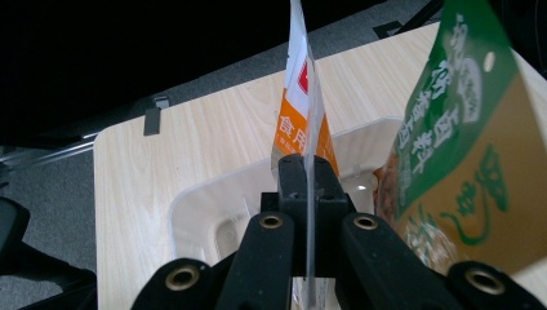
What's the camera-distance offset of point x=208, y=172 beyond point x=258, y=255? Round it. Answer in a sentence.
My estimate is 0.29 m.
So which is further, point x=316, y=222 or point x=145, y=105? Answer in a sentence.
The more distant is point x=145, y=105.
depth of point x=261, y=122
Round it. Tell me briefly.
Maybe 0.38 m.
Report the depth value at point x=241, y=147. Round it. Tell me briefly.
0.36 m from the camera.
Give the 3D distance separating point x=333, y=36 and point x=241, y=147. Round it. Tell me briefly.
1.17 m
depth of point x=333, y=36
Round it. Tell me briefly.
About 1.34 m from the camera.
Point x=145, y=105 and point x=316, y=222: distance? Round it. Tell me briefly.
1.24 m
